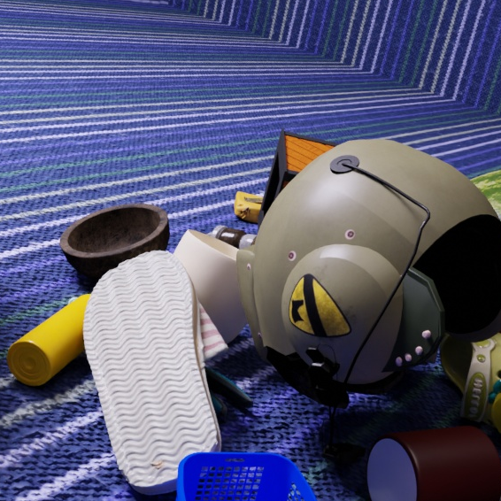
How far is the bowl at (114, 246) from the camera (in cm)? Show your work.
Edges: (66, 259), (167, 213)
Actual size ≈ 12.4 cm
Size in the image = √((167 − 66)² + (259 − 213)²) = 111 px
Focal length ≈ 810 px
Depth = focal length × actual size / size in the image = 810 × 12.4 / 111 = 90.5 cm
